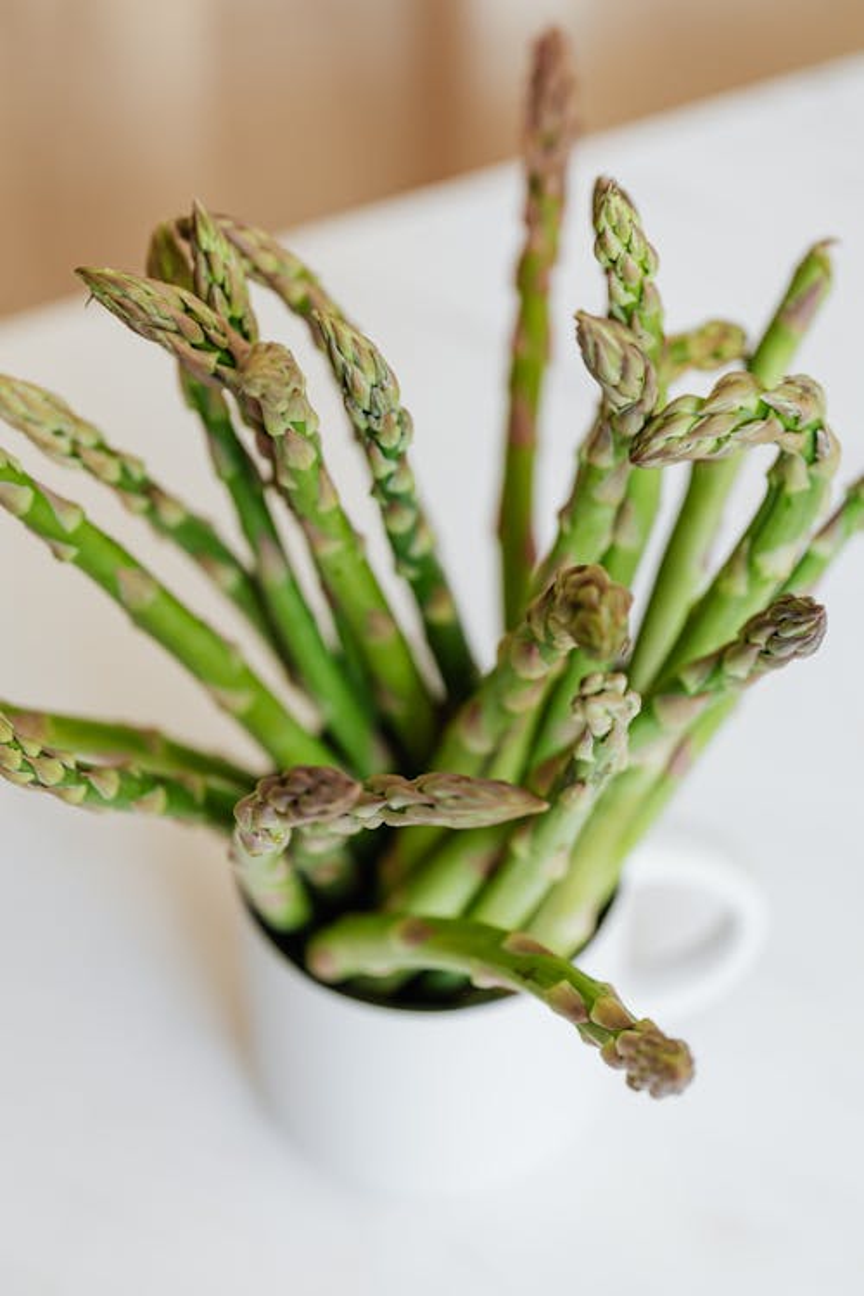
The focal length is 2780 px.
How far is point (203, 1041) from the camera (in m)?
0.656
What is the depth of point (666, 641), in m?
0.563
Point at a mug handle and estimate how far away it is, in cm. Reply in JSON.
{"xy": [686, 925], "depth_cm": 67.2}
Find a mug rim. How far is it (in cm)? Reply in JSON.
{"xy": [412, 1010], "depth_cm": 57.5}
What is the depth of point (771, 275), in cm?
82.3
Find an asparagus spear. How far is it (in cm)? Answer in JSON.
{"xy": [534, 304], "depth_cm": 59.0}
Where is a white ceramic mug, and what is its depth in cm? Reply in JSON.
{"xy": [488, 1048], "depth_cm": 58.0}
